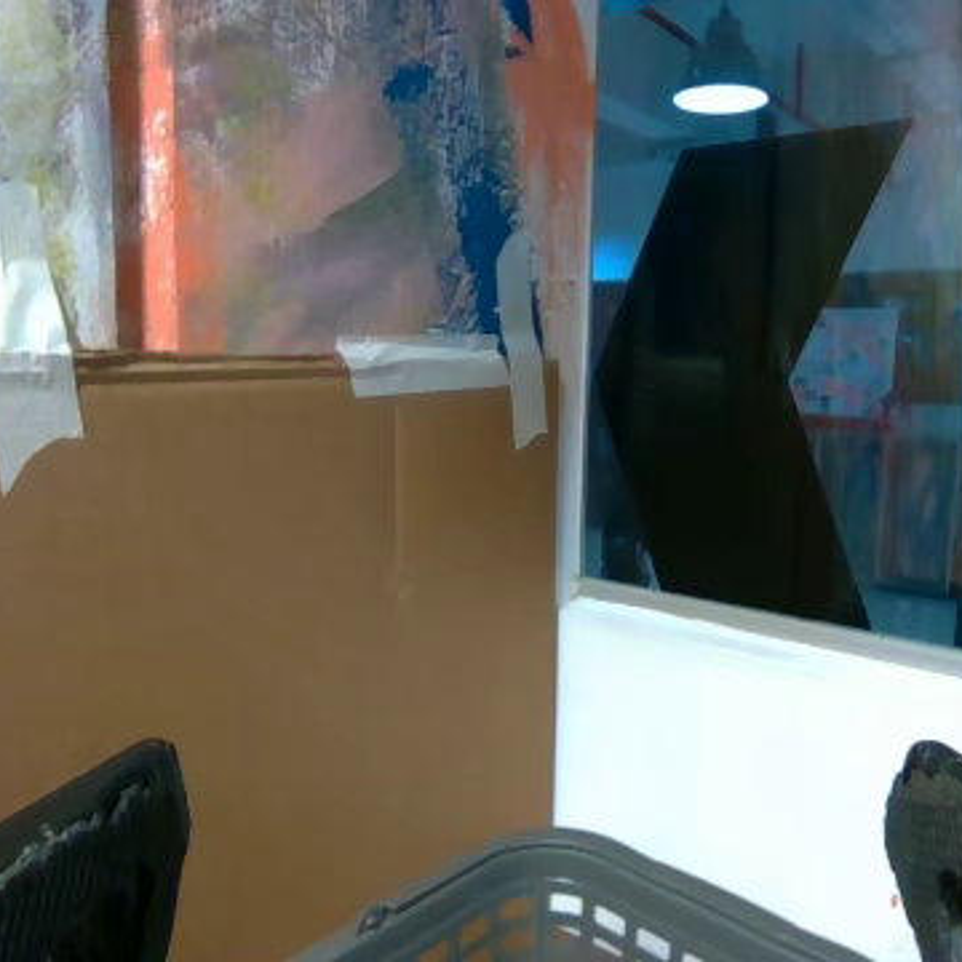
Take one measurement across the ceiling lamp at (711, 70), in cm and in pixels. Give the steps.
Actual size ~ 7.0 cm
Edge pixels: (679, 85), (752, 51)
Apparent size = sqrt((752 - 679)**2 + (85 - 51)**2) = 81 px
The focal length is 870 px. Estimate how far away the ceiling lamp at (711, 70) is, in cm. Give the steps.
Depth = focal length * actual size / apparent size = 870 * 7.0 / 81 = 75.2 cm
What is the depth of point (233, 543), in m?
0.584
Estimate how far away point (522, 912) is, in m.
0.602
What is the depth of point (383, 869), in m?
0.724
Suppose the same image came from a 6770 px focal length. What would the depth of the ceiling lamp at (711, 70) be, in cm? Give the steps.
Depth = focal length * actual size / apparent size = 6770 * 7.0 / 81 = 585.1 cm
